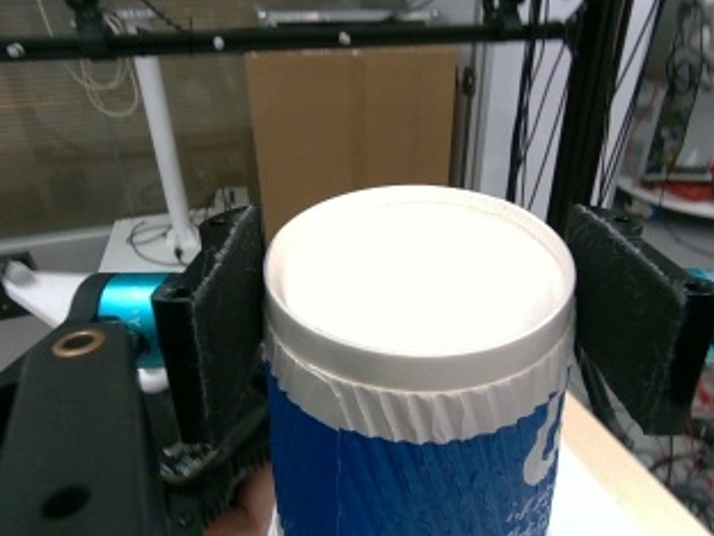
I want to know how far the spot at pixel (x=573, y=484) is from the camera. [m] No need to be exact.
0.5 m

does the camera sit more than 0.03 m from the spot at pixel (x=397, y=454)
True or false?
True

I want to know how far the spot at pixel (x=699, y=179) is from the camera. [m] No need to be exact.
2.5 m

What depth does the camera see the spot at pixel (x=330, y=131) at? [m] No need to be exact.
1.7 m

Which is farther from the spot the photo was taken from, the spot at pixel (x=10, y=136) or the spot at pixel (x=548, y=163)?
The spot at pixel (x=10, y=136)

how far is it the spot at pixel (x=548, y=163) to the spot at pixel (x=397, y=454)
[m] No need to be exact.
1.4 m

